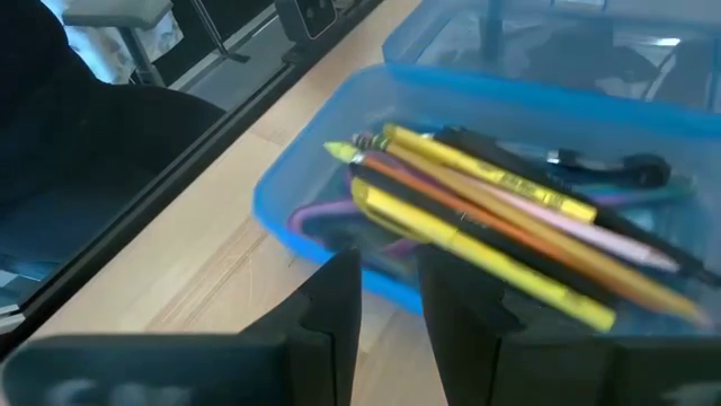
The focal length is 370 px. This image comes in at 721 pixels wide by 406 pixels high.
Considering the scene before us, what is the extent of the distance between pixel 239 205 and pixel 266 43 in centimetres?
218.2

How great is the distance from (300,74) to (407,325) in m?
0.250

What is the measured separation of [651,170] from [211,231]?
250 mm

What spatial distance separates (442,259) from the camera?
0.091 m

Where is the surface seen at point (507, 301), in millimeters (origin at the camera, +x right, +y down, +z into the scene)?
(28, 18, 68)

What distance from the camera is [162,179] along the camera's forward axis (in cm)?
27.9

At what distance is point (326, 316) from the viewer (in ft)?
0.208

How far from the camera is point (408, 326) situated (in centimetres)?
17.6

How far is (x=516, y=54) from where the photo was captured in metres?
0.271

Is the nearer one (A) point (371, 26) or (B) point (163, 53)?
(A) point (371, 26)

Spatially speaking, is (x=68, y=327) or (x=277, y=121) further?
(x=277, y=121)

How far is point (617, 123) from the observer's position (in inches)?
7.69

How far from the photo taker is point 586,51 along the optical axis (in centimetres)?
25.5

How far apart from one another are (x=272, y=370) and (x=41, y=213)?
1.780 ft

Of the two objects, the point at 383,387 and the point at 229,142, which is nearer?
the point at 383,387

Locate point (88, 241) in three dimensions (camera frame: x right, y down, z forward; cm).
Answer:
(-19.1, 2.7, 25.6)

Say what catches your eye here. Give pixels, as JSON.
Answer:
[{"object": "purple scissors handle", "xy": [327, 213]}, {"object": "school supplies", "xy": [495, 202]}]

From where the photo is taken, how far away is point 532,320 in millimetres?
61
